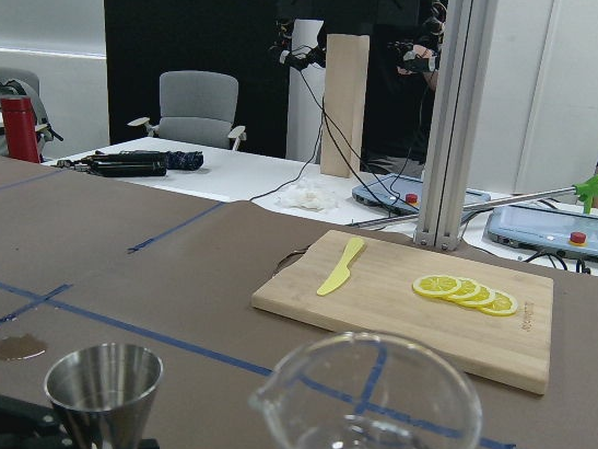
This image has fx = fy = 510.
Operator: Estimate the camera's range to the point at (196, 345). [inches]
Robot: 21.3in or so.
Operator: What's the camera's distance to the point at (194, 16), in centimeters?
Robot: Around 275.5cm.
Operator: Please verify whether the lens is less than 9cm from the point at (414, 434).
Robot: No.
